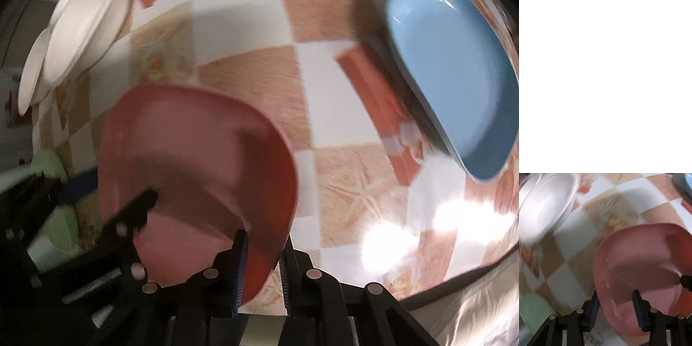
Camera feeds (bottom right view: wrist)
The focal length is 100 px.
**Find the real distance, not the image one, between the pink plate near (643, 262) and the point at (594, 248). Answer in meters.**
About 0.073 m

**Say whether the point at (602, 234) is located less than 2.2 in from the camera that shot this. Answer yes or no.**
No

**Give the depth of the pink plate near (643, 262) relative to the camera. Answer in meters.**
About 0.120 m

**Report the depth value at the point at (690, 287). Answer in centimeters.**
About 8.0 cm

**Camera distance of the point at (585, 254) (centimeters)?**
About 14.4 cm

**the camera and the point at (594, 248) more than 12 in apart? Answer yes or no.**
No

